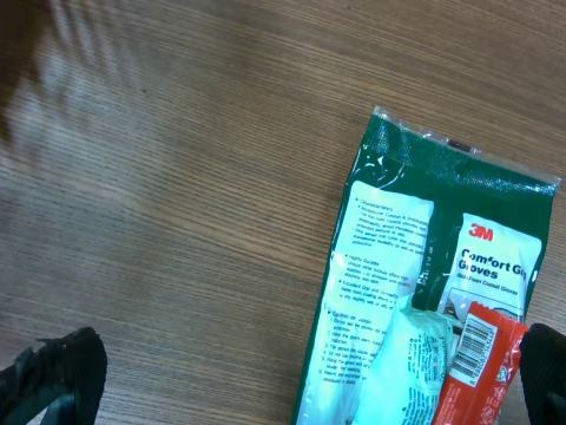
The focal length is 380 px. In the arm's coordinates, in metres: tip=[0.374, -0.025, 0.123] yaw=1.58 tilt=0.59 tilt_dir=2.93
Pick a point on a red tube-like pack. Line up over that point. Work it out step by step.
Red tube-like pack: at (487, 361)
Going straight down, the gripper lands at: (285, 296)
Offset right in the picture ~ 0.098 m
Offset up in the picture ~ -0.028 m
Picture right, in the arm's axes = (cos(yaw), sin(yaw)) = (cos(1.58), sin(1.58)) = (-0.009, 1.000)
Picture up, in the arm's axes = (-sin(yaw), cos(yaw)) = (-1.000, -0.009)
Move = offset right * picture right + offset up * picture up = 0.098 * (-0.009, 1.000) + (-0.028) * (-1.000, -0.009) = (0.027, 0.098) m
Target = tip + move = (0.374, -0.025) + (0.027, 0.098) = (0.401, 0.073) m
Distance to move = sqrt(0.027**2 + 0.098**2) = 0.102 m
Lined up to begin with (within 0.02 m)? 0.102 >= 0.02, so no
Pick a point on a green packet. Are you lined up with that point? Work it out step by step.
Green packet: at (442, 231)
Going straight down, the gripper lands at: (285, 296)
Offset right in the picture ~ 0.093 m
Offset up in the picture ~ 0.039 m
Picture right, in the arm's axes = (cos(yaw), sin(yaw)) = (cos(1.58), sin(1.58)) = (-0.009, 1.000)
Picture up, in the arm's axes = (-sin(yaw), cos(yaw)) = (-1.000, -0.009)
Move = offset right * picture right + offset up * picture up = 0.093 * (-0.009, 1.000) + 0.039 * (-1.000, -0.009) = (-0.040, 0.093) m
Target = tip + move = (0.374, -0.025) + (-0.040, 0.093) = (0.334, 0.068) m
Distance to move = sqrt((-0.040)**2 + 0.093**2) = 0.101 m
Lined up (within 0.02 m)? 0.101 >= 0.02, so no
